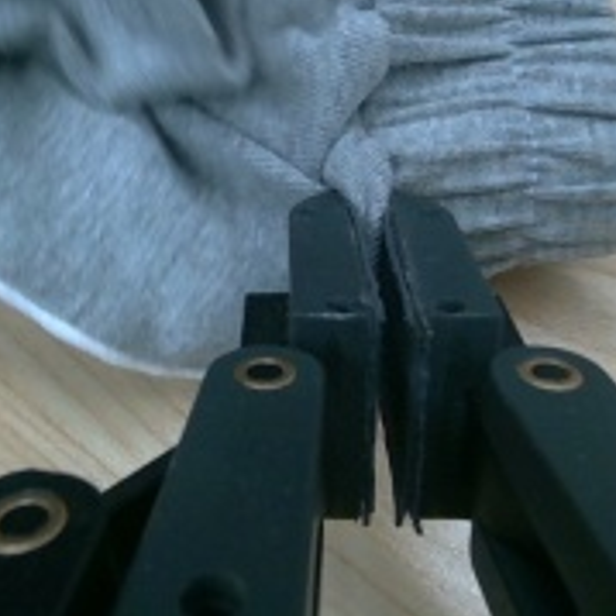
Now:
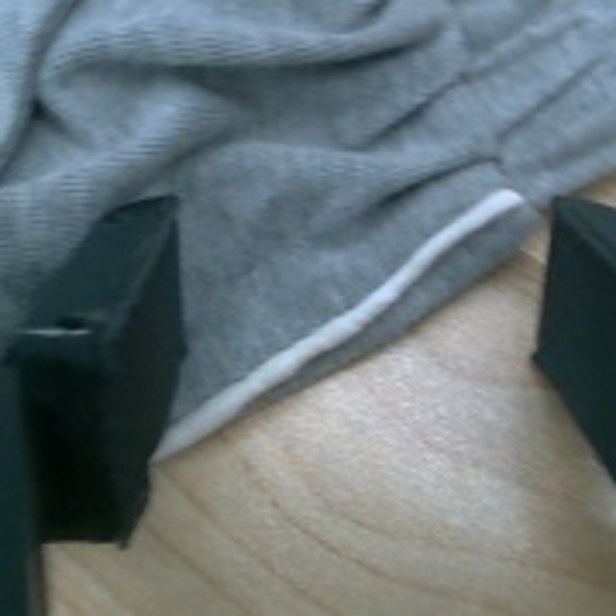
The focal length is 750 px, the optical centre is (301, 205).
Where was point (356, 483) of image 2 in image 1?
hidden
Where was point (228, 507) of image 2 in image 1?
hidden
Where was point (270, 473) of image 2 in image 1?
hidden
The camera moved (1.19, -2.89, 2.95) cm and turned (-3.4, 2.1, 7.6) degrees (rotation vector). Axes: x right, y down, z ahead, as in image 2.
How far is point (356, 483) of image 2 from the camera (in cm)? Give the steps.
Same point in image 1: hidden, so can't triangulate
Depth ≈ 10.3 cm
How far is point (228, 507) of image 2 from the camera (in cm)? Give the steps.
Same point in image 1: hidden, so can't triangulate
Depth ≈ 10.3 cm
